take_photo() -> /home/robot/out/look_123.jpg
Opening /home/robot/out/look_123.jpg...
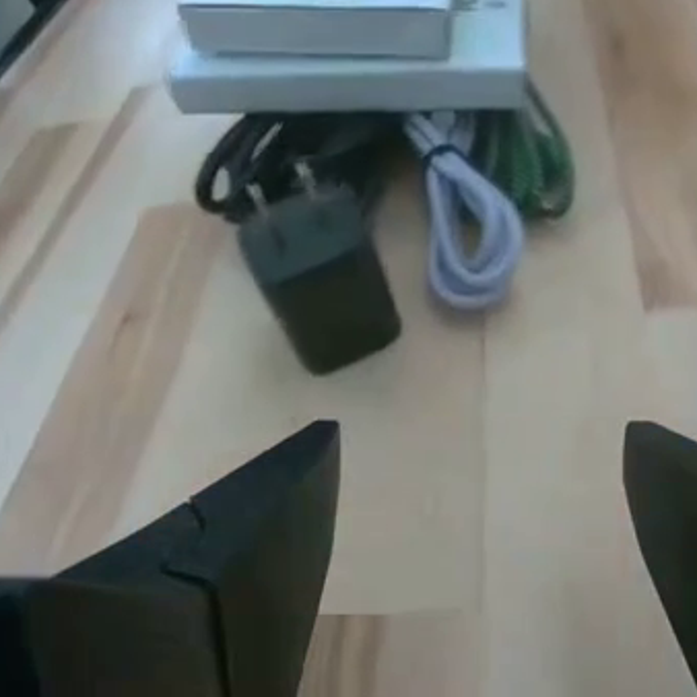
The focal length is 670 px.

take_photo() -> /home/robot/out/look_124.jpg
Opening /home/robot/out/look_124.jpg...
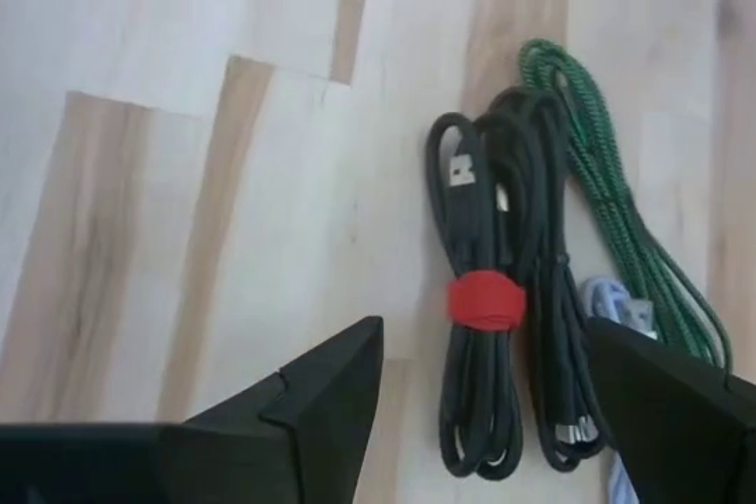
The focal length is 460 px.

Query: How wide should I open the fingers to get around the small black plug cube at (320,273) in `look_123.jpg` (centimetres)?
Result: about 2.9 centimeters
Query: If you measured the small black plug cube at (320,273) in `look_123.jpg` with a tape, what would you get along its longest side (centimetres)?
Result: about 4.8 centimeters
